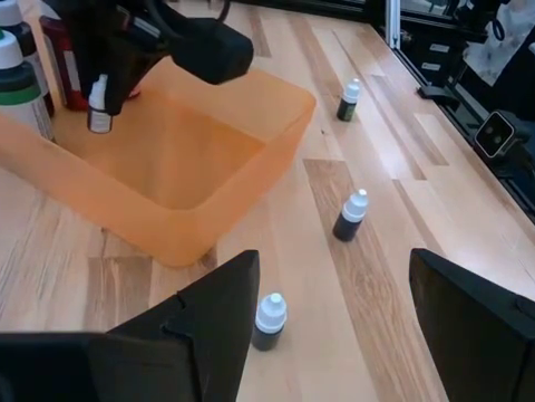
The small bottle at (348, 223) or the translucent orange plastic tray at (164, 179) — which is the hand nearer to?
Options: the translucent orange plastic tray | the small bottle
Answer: the small bottle
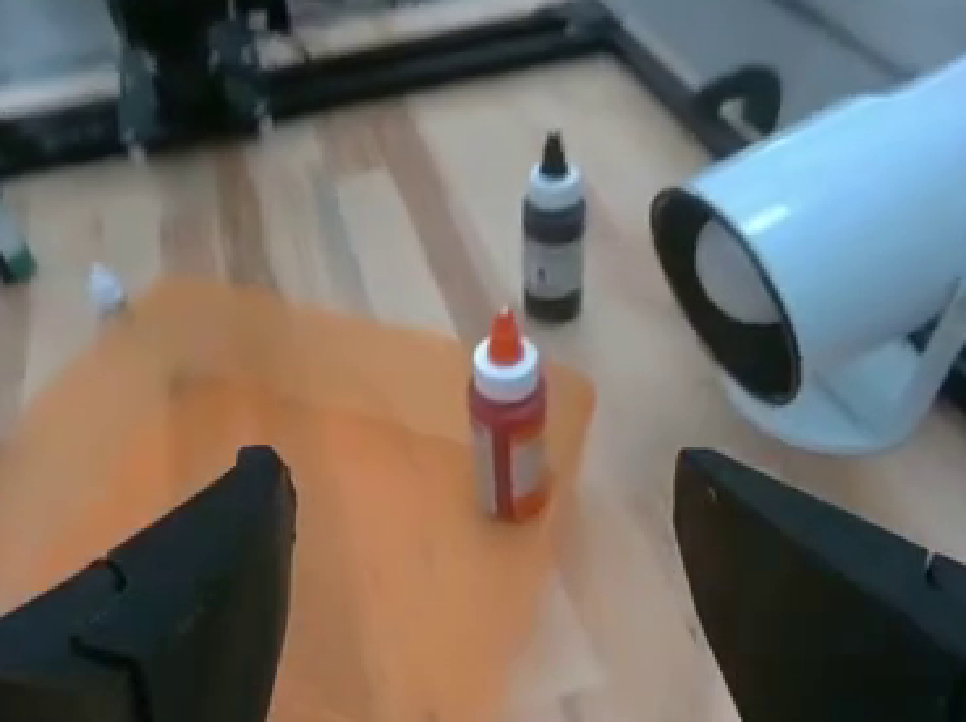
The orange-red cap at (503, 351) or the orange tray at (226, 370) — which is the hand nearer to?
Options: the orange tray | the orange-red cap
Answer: the orange-red cap
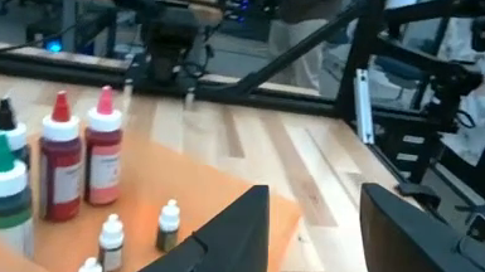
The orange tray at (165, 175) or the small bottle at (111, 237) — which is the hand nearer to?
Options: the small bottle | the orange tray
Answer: the small bottle
